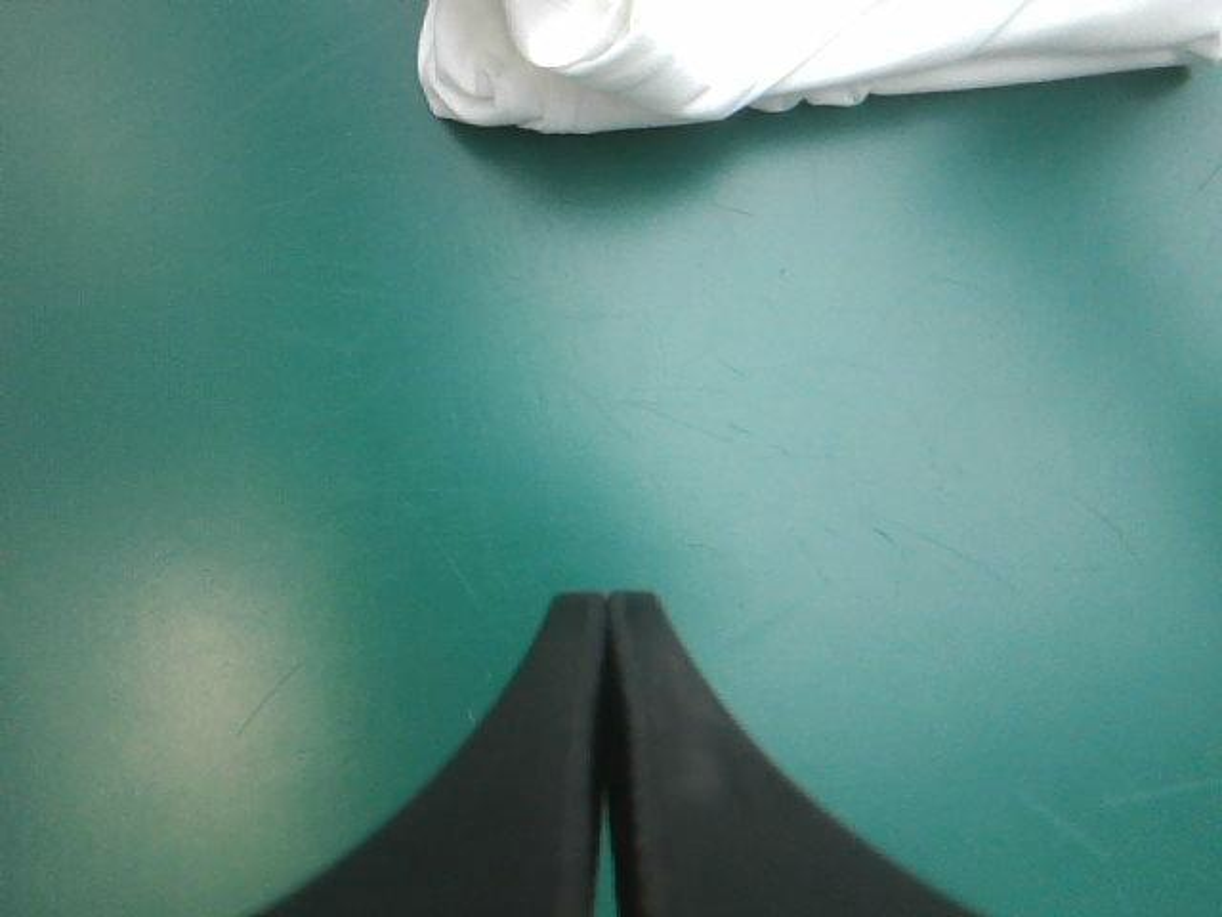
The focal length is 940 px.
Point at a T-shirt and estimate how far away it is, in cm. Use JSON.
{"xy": [766, 58], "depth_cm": 31.1}
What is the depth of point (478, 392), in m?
0.32
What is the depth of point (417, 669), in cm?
31.5
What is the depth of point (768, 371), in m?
0.33
